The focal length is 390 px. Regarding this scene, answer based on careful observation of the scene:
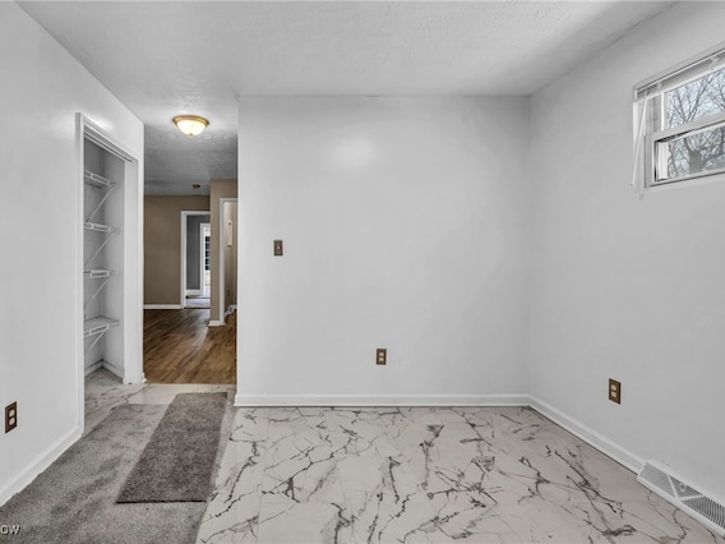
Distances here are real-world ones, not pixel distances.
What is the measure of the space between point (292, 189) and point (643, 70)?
2144 mm

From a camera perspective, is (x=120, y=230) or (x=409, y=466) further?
(x=120, y=230)

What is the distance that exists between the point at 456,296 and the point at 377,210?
0.87 meters

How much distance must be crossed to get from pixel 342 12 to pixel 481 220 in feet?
5.44

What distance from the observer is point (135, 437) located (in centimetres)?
235

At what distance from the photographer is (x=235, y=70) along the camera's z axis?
2.43 m

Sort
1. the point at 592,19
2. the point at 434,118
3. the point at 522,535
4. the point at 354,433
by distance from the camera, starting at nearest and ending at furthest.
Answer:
the point at 522,535, the point at 592,19, the point at 354,433, the point at 434,118

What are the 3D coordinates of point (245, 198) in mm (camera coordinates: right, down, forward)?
(-843, -529, 2800)

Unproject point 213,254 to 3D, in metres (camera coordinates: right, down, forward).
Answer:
(-2.37, -0.27, 6.16)

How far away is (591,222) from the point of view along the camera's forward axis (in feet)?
7.69

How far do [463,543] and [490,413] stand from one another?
4.57ft

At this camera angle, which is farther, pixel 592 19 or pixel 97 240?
pixel 97 240

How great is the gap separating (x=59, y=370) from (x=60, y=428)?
12.8 inches

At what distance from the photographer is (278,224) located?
2.82m

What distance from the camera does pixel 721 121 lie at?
172 centimetres

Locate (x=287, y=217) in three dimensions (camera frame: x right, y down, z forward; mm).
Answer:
(-543, -393, 2819)

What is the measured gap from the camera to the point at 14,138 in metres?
1.77

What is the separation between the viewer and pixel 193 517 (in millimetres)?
1627

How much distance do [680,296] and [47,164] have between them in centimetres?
320

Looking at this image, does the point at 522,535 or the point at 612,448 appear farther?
the point at 612,448

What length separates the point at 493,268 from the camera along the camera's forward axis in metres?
2.91

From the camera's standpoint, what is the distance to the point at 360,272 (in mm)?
2871

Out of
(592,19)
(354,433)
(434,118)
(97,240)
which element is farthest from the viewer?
(97,240)
